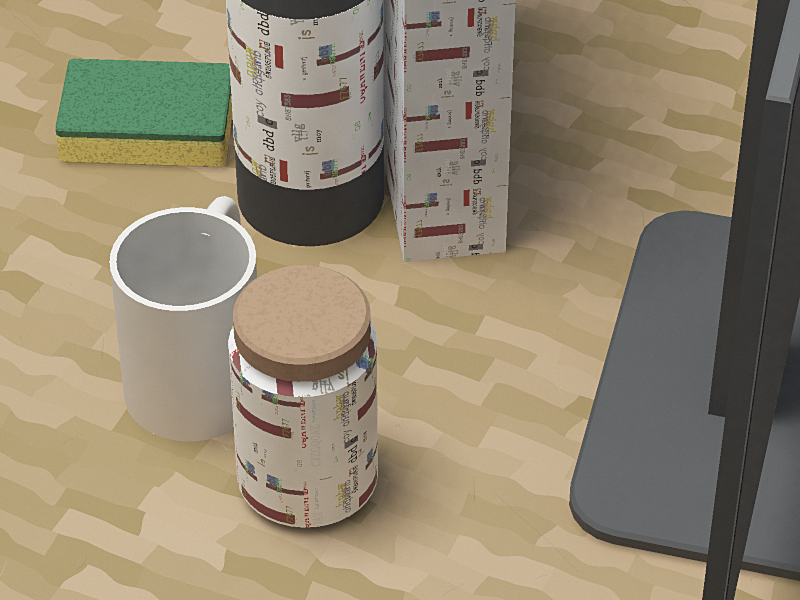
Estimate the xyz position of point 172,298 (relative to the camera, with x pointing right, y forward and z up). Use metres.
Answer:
(-0.110, 1.338, 0.001)

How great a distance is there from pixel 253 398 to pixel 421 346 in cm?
16.0

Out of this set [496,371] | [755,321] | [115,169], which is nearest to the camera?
[755,321]

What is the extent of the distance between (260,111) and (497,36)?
5.07 inches

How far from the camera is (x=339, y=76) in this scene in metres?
1.33

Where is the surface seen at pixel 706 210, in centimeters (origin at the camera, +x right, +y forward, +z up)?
(15.8, 142.8, 4.6)

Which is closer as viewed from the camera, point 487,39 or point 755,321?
point 755,321

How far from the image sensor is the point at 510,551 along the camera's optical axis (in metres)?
1.27

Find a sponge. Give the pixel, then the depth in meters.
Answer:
(145, 112), 1.444 meters

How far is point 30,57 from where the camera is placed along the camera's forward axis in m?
1.51

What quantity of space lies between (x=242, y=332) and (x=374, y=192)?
219 mm

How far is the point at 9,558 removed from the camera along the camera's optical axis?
1269 mm

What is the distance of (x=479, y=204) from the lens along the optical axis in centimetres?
137.9

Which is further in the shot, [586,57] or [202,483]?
[586,57]

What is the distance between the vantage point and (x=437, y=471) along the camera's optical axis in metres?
1.30

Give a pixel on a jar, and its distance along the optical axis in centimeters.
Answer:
(304, 396), 121.0 centimeters

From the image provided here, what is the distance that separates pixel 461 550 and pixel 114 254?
0.21m

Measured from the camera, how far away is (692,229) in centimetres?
140.4

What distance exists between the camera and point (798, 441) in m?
1.30
